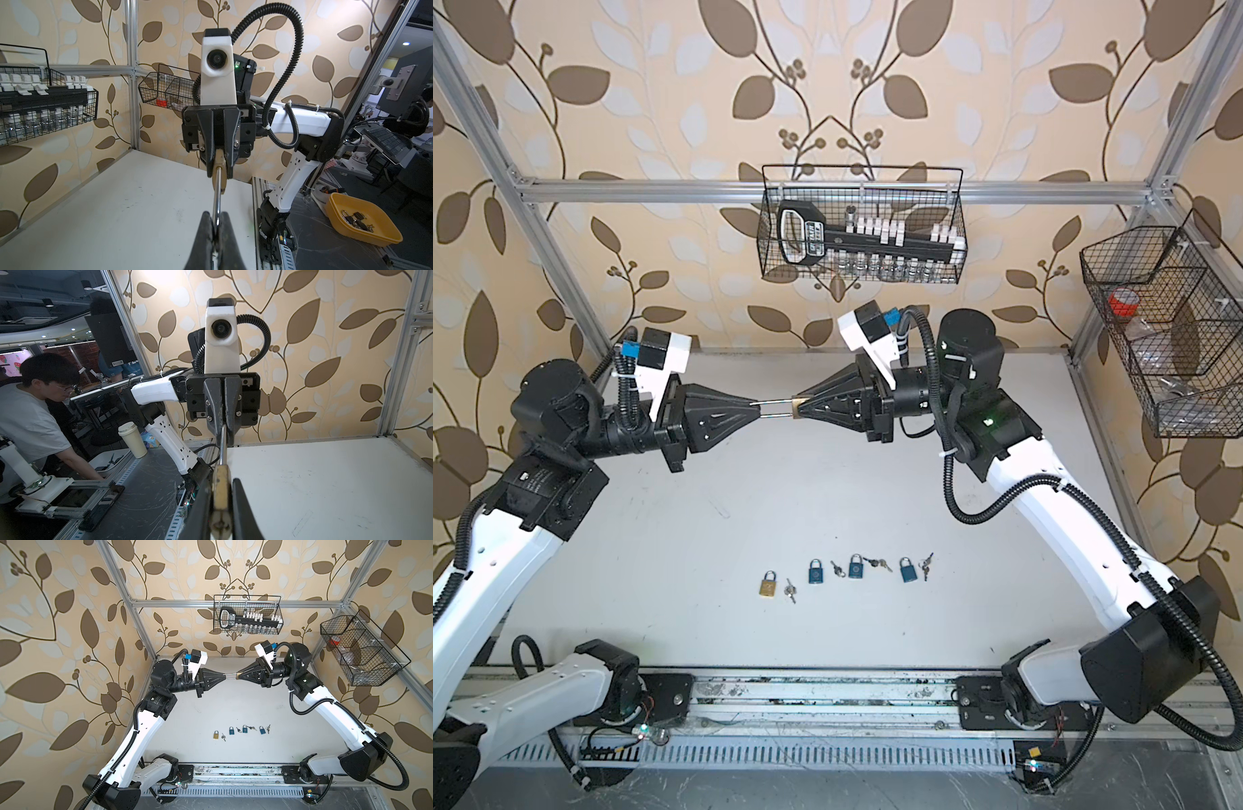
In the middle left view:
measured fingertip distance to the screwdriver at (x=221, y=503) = 0.7 inches
